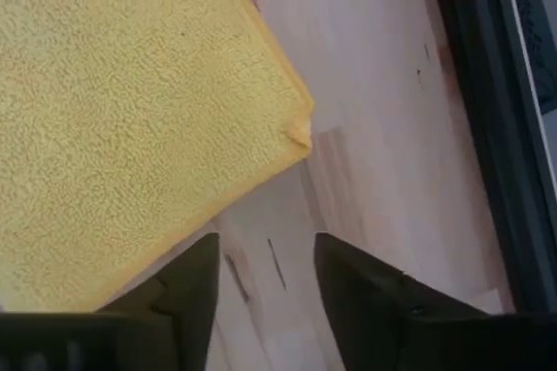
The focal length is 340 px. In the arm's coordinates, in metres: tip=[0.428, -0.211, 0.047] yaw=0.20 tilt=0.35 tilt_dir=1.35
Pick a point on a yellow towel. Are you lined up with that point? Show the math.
Yellow towel: at (106, 113)
Where the gripper would land: (240, 220)
Offset right in the image ≈ -0.062 m
Offset up in the image ≈ 0.049 m
Image right, in the arm's axes = (cos(yaw), sin(yaw)) = (cos(0.20), sin(0.20)) = (0.980, 0.199)
Image up, in the arm's axes = (-sin(yaw), cos(yaw)) = (-0.199, 0.980)
Move = offset right * image right + offset up * image up = -0.062 * (0.980, 0.199) + 0.049 * (-0.199, 0.980) = (-0.071, 0.036) m
Target = tip + move = (0.428, -0.211) + (-0.071, 0.036) = (0.357, -0.175) m
Distance to move = sqrt((-0.071)^2 + 0.036^2) = 0.080 m
Lined up (within 0.02 m)? 0.080 >= 0.02, so no
